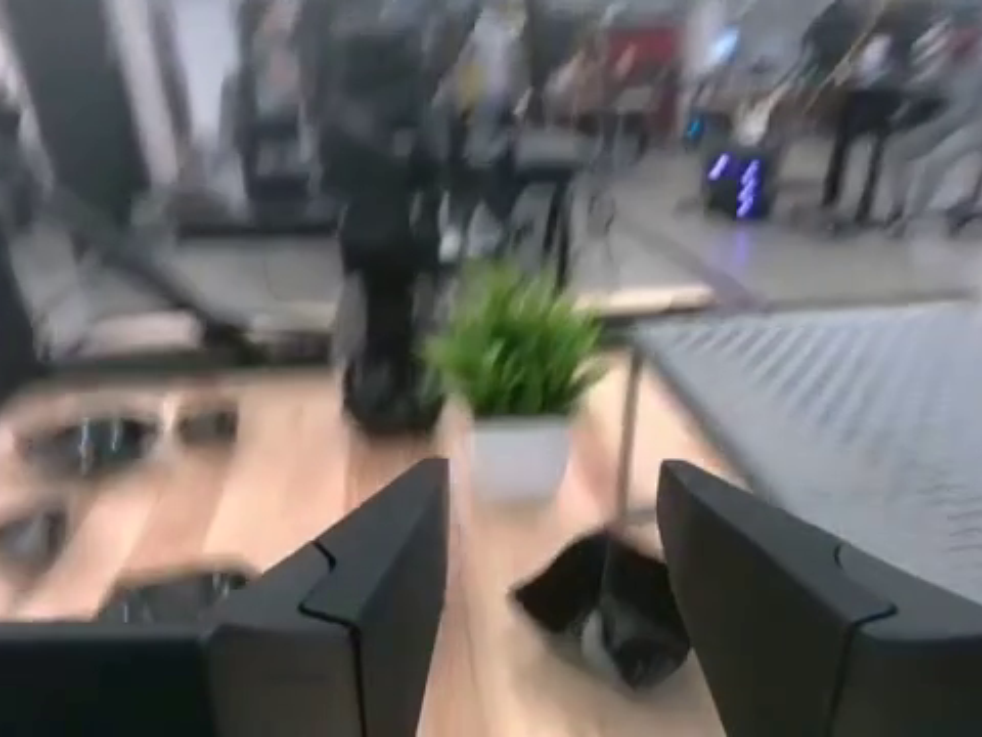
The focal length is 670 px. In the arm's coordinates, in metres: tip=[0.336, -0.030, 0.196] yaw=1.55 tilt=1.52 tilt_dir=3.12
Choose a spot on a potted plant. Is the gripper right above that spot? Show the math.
Potted plant: at (518, 351)
Spot straight below the gripper: below the image
Error right in the image ~ 0.009 m
Error up in the image ~ 0.294 m
Image right, in the arm's axes = (cos(yaw), sin(yaw)) = (cos(1.55), sin(1.55)) = (0.021, 1.000)
Image up, in the arm's axes = (-sin(yaw), cos(yaw)) = (-1.000, 0.021)
Move = error right * image right + error up * image up = 0.009 * (0.021, 1.000) + 0.294 * (-1.000, 0.021) = (-0.294, 0.015) m
Goal = tip + move = (0.336, -0.030) + (-0.294, 0.015) = (0.042, -0.015) m
Length of the move = sqrt((-0.294)**2 + 0.015**2) = 0.294 m
Lined up (within 0.02 m)? 0.294 >= 0.02, so no
